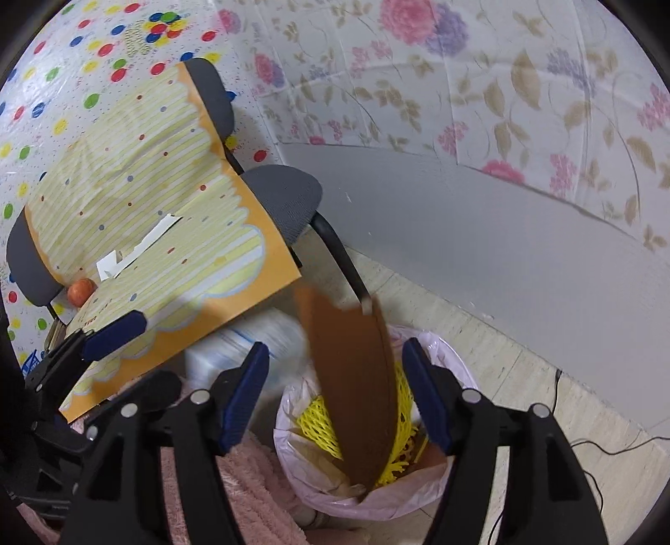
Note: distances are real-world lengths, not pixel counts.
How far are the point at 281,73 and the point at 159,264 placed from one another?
1.864ft

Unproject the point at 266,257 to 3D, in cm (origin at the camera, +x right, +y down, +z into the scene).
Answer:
(-7.2, -2.6, 26.8)

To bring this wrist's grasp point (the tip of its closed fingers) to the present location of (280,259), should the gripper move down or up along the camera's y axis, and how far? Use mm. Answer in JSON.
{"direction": "up", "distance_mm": 61}

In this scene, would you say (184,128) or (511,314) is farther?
(511,314)

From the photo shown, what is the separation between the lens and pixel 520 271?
15.47 inches

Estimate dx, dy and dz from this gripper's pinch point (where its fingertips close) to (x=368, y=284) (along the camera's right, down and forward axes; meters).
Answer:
(0.105, -0.031, 0.667)

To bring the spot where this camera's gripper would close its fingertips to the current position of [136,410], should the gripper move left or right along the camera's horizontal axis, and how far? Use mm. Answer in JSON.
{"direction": "left", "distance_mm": 66}

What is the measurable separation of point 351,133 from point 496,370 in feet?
2.12

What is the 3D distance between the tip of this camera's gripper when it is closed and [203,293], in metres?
0.19

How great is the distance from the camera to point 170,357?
9.77 inches

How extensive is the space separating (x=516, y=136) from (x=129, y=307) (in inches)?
22.67

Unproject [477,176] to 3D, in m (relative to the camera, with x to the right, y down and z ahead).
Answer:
(0.236, -0.174, 0.354)

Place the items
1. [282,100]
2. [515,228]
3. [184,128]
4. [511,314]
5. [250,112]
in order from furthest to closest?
[250,112]
[282,100]
[511,314]
[184,128]
[515,228]

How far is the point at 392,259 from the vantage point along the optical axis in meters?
0.75

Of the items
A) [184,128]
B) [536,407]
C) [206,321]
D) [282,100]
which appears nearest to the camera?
[536,407]

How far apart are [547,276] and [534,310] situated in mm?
100

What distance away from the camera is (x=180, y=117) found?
0.40 meters

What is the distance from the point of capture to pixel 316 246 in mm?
995

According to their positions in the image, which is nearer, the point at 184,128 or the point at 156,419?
the point at 156,419

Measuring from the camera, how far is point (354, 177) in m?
0.62

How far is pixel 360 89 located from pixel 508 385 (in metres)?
0.72

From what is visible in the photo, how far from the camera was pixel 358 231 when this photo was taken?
31.18 inches

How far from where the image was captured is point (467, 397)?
0.07 m

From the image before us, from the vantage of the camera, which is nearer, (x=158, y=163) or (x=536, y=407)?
(x=536, y=407)

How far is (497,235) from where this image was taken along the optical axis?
0.40 meters

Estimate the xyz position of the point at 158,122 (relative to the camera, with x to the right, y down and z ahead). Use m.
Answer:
(-0.382, -0.347, 0.380)

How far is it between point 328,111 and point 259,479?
0.70 m
